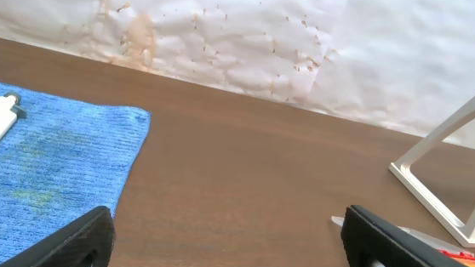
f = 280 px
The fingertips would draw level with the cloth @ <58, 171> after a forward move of 0.16 metres.
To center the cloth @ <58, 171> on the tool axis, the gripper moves 0.19 metres to the left and 0.11 metres down.
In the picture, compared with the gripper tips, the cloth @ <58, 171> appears higher.
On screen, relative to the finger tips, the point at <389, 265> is lower.
